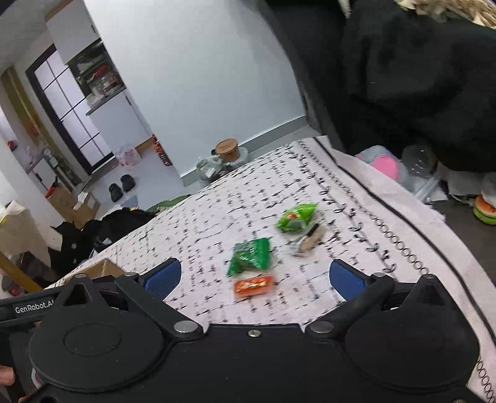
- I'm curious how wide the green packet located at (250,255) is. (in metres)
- 0.052 metres.
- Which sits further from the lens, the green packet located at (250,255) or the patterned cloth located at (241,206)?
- The patterned cloth.
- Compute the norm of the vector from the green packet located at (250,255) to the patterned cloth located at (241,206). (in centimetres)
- 12.1 centimetres.
